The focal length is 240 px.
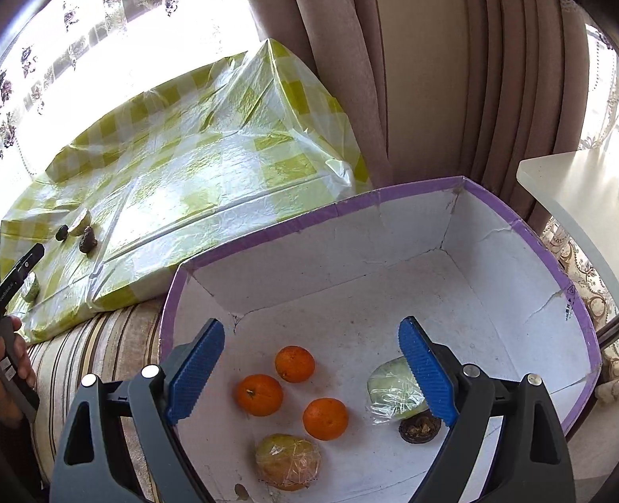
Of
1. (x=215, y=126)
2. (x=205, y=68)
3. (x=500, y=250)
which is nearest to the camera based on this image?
(x=500, y=250)

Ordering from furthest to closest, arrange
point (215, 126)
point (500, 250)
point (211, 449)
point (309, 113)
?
1. point (215, 126)
2. point (309, 113)
3. point (500, 250)
4. point (211, 449)

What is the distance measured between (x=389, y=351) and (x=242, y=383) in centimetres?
15.2

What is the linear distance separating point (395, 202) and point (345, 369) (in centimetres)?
17.4

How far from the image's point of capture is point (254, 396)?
0.19 m

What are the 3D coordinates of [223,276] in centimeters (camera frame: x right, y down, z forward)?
(-8.4, 2.4, 22.9)

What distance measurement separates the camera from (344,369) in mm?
227

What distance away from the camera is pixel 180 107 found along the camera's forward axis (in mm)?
532

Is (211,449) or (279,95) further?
(279,95)

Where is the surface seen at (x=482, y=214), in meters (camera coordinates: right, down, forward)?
(0.179, -0.039, 0.205)

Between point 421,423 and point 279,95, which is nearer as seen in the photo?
point 421,423

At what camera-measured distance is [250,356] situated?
0.831 feet

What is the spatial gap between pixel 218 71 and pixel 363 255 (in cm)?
65.0

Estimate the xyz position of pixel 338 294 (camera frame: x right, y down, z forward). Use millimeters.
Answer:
(35, 50, 285)

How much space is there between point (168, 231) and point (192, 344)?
20.2 centimetres

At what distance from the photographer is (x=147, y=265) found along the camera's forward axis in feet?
0.70

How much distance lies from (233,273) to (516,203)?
0.72m

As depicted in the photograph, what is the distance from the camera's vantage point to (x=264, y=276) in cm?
24.8

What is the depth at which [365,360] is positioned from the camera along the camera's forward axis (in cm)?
22.9

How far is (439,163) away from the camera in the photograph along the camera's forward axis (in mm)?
671

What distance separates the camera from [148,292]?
0.21m

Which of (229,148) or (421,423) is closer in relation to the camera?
(421,423)

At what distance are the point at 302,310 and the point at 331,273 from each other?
0.181 ft
